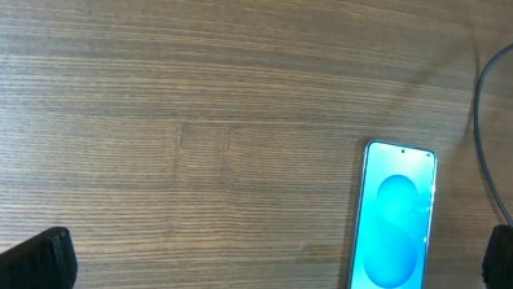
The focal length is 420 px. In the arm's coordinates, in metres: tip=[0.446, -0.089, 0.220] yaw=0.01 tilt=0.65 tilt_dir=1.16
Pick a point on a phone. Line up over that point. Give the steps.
Phone: pixel (389, 255)
Where the gripper would land: (188, 182)
Gap right in the image ≈ 0.168 m
Gap up in the image ≈ -0.063 m
Image right, in the arm's axes = (cos(yaw), sin(yaw)) = (cos(0.01), sin(0.01)) = (1.000, 0.010)
Image up, in the arm's axes = (-sin(yaw), cos(yaw)) = (-0.010, 1.000)
Move = gap right · image right + gap up · image up = 0.168 · (1.000, 0.010) + (-0.063) · (-0.010, 1.000) = (0.169, -0.061) m
Target = tip + move = (0.446, -0.089) + (0.169, -0.061) = (0.615, -0.150) m
Distance to move = √(0.169² + (-0.061)²) = 0.180 m
Lined up before moving (within 0.02 m)? 0.180 ≥ 0.02, so no
